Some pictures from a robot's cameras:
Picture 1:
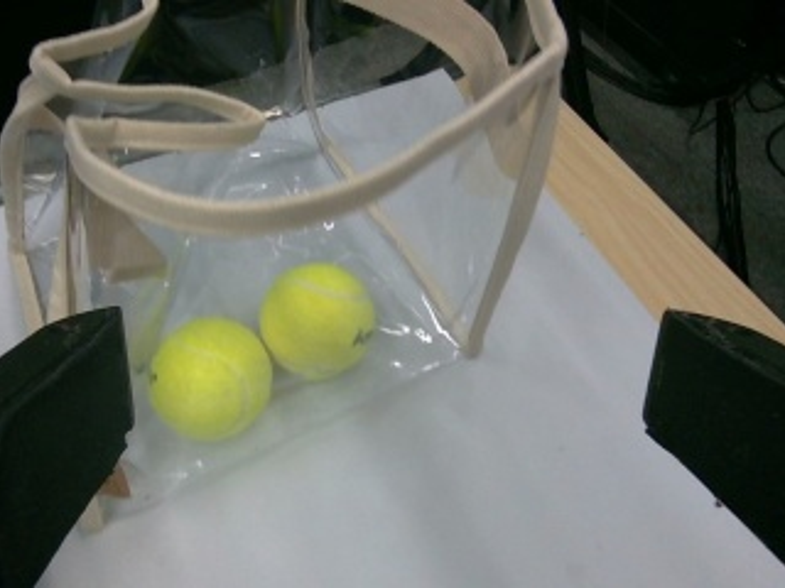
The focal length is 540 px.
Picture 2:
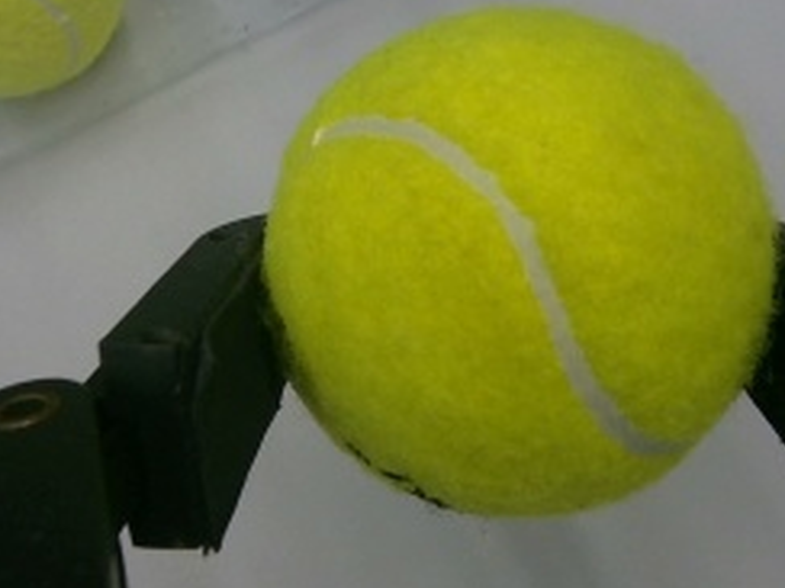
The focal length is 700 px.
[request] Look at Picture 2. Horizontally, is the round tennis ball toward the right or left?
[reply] Right
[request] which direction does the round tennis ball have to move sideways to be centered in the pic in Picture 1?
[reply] Right
